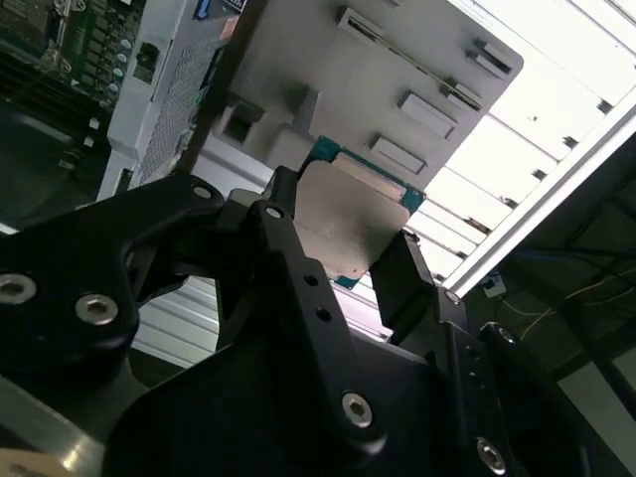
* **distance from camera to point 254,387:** 7 cm
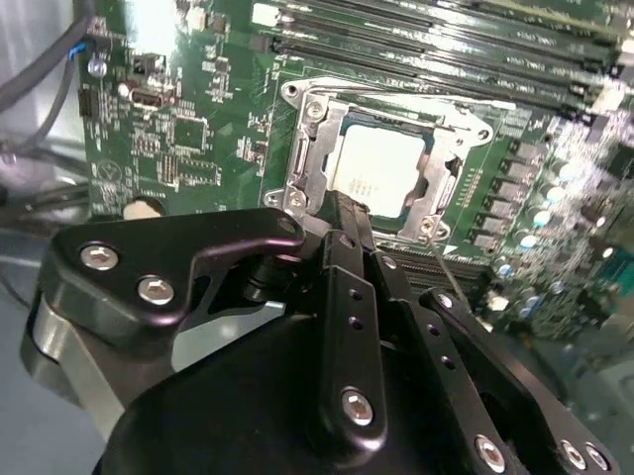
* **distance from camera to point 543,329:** 26 cm
